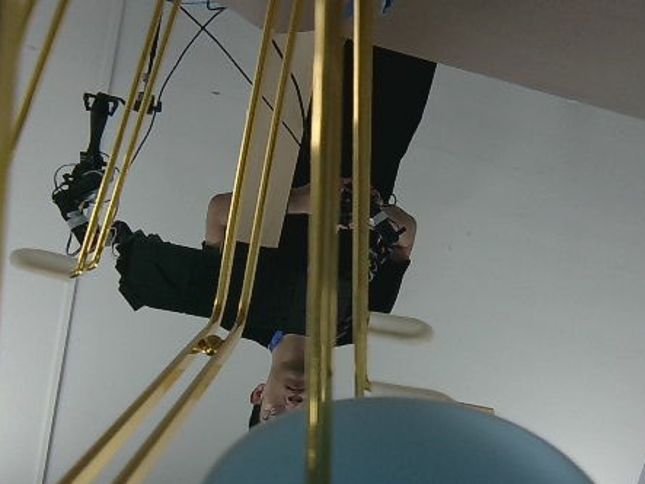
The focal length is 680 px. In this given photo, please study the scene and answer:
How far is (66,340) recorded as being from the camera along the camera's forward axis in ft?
8.268

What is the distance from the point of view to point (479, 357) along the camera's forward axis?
268.6 cm

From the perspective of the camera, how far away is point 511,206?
2.607m

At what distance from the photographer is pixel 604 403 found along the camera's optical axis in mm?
2781

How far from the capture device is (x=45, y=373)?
253.2 centimetres

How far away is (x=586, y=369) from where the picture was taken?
9.007 ft

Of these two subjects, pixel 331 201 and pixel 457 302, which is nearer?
pixel 331 201

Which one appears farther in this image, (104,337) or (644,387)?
(644,387)

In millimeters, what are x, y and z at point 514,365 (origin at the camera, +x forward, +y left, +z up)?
(2706, -781, -500)

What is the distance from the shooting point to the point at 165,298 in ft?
3.958

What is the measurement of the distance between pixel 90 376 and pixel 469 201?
158.4cm

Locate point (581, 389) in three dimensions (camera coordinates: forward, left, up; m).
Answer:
(2.758, -1.077, -0.614)

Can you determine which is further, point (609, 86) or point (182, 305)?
point (182, 305)

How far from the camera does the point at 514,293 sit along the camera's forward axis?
8.725ft

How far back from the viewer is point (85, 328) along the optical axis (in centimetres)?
252.3

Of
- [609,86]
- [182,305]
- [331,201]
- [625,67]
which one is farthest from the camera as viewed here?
[182,305]

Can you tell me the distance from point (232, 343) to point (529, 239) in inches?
100.26

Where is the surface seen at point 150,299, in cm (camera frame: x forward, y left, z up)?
(120.5, 30.5, -10.3)

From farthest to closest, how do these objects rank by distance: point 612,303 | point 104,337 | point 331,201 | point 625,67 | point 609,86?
point 612,303
point 104,337
point 609,86
point 625,67
point 331,201

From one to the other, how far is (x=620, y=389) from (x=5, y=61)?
305.2 centimetres

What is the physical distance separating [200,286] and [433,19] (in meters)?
0.854

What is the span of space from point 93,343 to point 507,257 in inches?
63.61

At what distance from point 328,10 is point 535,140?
2600 mm
